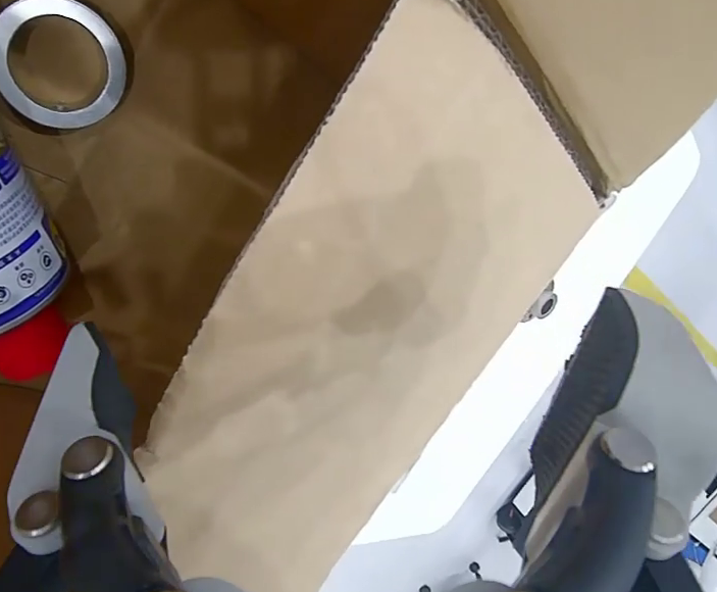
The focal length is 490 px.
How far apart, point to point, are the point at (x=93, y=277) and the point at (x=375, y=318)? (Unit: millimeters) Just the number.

166

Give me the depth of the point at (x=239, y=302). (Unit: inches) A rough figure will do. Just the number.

6

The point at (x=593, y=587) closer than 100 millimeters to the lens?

yes

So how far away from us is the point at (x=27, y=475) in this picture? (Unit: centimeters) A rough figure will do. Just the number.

9

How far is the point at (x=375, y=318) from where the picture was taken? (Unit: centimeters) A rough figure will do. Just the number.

17

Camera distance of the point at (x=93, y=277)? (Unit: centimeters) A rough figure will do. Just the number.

25

